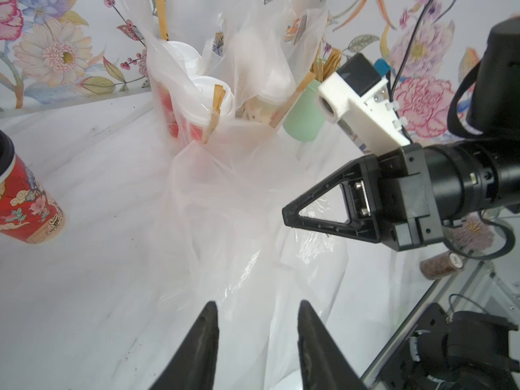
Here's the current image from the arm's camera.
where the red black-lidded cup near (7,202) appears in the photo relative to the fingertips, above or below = above
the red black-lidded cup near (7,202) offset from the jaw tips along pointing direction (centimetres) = 15.2
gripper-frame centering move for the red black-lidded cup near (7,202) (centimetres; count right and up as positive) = (-28.4, -3.5)
